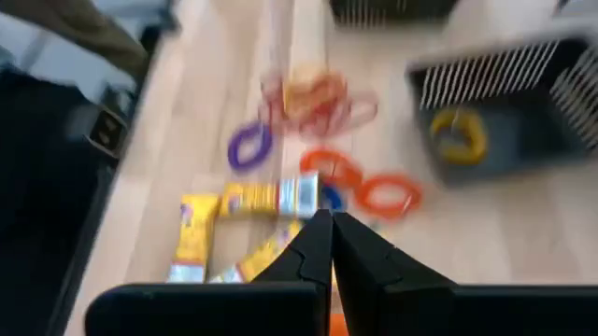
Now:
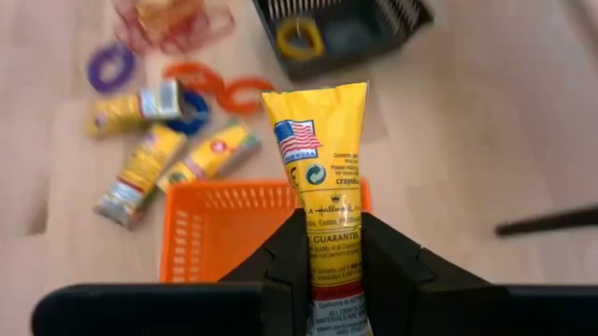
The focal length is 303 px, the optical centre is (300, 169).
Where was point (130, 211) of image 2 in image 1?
hidden
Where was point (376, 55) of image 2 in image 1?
[558, 163]
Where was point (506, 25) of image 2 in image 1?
out of view
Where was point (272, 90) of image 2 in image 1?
[419, 191]
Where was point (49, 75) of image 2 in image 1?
[195, 148]
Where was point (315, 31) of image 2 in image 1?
[479, 128]
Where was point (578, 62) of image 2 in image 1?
out of view
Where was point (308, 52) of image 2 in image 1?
[464, 151]
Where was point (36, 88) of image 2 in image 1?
[182, 160]
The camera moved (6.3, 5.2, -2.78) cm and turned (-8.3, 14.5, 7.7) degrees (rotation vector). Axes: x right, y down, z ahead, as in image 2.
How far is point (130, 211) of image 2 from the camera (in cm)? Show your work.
Same point in image 1: hidden, so can't triangulate
Estimated depth ≈ 26.0 cm
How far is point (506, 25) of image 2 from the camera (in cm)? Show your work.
Same point in image 1: out of view, so can't triangulate
Estimated depth ≈ 35.0 cm
